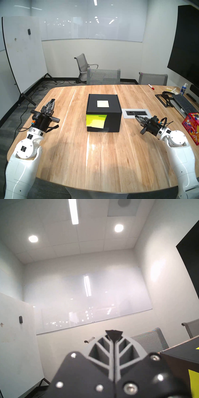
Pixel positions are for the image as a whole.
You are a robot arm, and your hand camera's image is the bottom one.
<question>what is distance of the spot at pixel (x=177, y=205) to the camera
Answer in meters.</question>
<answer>1.294</answer>
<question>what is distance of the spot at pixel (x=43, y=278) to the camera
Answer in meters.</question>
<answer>2.814</answer>
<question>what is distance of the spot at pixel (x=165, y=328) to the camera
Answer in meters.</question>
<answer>2.265</answer>
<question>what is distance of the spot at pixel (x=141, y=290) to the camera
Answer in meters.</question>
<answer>2.769</answer>
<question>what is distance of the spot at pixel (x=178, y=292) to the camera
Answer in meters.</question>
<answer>1.705</answer>
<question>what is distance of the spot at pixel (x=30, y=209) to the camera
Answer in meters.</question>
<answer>1.614</answer>
